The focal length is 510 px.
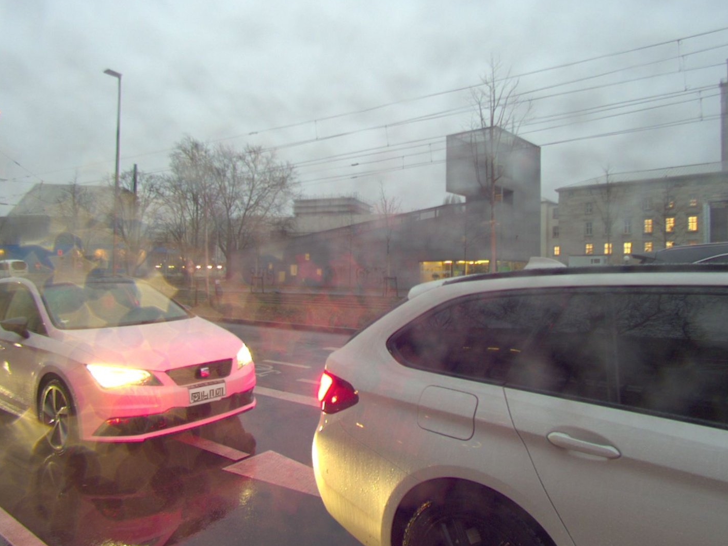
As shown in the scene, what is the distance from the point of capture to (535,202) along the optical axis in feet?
161

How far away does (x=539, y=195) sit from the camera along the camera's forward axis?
49536 millimetres

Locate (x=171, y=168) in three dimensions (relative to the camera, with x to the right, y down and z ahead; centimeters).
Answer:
(-2438, -1283, 6379)

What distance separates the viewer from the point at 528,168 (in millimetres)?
47637

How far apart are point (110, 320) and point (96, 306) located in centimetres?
22

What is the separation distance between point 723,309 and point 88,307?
681 cm

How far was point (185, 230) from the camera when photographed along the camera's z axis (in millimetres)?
65136

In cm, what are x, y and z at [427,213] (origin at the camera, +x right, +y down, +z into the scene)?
(572, -520, 4680)

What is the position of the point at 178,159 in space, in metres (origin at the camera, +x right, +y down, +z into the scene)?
(-28.03, -16.75, 76.54)

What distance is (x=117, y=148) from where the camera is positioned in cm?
1907

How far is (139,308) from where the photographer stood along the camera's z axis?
617 cm

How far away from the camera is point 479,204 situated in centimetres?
4342

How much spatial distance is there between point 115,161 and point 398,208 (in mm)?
13099

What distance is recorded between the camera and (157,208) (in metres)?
73.9

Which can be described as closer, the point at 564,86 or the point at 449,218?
the point at 564,86

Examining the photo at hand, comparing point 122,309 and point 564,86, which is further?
point 122,309

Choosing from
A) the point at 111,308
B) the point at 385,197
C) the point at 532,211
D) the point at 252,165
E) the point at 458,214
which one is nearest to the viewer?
the point at 111,308

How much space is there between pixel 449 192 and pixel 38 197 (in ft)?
105

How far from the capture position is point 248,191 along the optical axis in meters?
72.0

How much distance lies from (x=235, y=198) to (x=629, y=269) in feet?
243

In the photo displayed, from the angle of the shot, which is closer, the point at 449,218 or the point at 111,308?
the point at 111,308

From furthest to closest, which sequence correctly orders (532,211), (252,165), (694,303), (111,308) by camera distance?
(252,165), (532,211), (111,308), (694,303)

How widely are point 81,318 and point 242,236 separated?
7182cm
